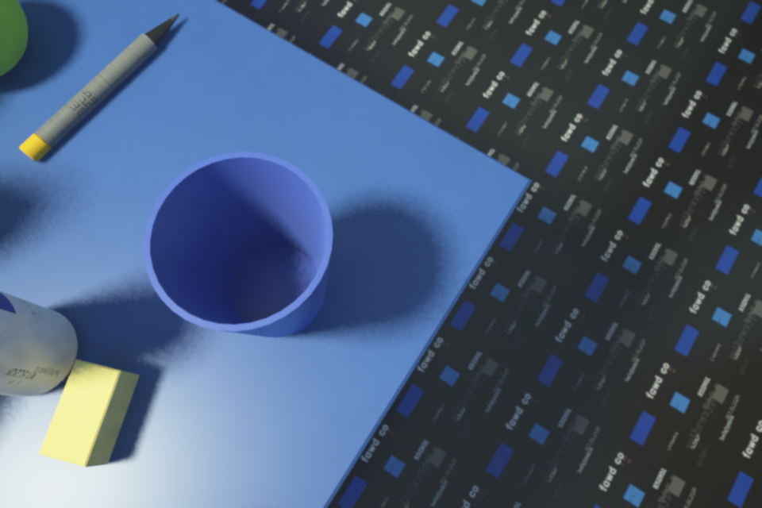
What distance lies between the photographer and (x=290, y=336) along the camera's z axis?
36.2 cm

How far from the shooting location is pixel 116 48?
0.423 m

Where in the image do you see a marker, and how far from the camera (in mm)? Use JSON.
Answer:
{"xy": [94, 91], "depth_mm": 398}

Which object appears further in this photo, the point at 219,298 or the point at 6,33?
the point at 6,33

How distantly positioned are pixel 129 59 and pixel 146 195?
9.9cm

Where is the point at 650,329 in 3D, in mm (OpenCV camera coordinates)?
(521, 145, 1133)

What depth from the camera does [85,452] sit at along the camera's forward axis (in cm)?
31.6

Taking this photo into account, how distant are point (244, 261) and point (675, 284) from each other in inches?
40.71

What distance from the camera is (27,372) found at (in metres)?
0.314

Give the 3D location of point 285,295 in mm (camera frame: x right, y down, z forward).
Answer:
(-60, 26, 366)

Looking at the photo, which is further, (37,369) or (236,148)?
(236,148)

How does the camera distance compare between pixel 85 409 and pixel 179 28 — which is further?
pixel 179 28

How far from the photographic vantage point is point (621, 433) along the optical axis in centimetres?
107.7

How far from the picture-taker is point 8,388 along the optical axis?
31.4cm

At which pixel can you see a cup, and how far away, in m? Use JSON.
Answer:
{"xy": [241, 245], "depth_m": 0.358}

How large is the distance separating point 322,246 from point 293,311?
5.4cm

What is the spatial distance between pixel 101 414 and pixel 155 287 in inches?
4.21

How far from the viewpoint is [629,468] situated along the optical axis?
1060 mm

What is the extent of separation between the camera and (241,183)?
30.4cm
